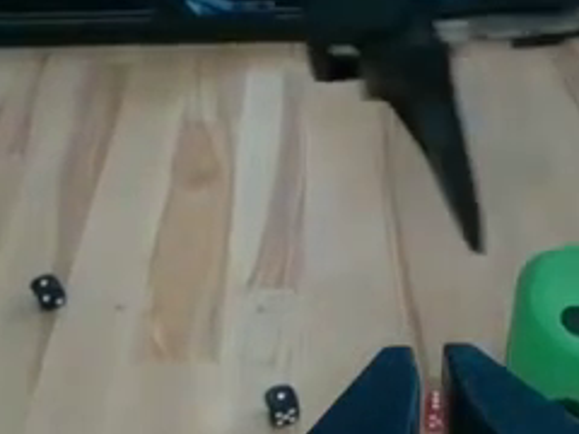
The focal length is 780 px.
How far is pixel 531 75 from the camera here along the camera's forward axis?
0.593 meters

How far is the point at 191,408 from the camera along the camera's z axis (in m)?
0.372

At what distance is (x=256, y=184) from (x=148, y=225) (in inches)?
2.88

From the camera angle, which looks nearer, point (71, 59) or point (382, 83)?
point (382, 83)

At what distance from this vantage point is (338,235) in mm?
463

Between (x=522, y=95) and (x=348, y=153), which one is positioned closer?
(x=348, y=153)

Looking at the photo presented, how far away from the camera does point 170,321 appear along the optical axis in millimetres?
417

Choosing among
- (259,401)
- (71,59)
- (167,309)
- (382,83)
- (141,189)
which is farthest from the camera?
(71,59)

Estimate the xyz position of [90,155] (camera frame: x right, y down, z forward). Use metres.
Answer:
(-0.129, -0.040, 0.537)

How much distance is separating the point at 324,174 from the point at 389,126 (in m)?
0.071

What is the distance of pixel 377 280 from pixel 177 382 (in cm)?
12.1

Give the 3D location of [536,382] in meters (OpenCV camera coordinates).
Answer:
(0.098, 0.065, 0.301)

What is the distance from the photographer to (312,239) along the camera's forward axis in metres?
0.461

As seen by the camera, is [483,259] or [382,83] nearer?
[382,83]

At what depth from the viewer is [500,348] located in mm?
388

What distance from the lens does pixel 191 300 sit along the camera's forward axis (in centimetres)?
42.9

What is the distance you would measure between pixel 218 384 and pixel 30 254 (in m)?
0.150

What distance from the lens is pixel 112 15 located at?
0.655 m

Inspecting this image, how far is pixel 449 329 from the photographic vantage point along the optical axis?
401mm

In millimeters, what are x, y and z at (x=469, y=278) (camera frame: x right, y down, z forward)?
(100, 34, 428)

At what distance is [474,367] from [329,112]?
1.573ft

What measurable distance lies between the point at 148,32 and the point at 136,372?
1.123 feet

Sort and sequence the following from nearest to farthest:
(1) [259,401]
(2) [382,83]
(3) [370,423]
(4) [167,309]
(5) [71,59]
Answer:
(3) [370,423] → (2) [382,83] → (1) [259,401] → (4) [167,309] → (5) [71,59]
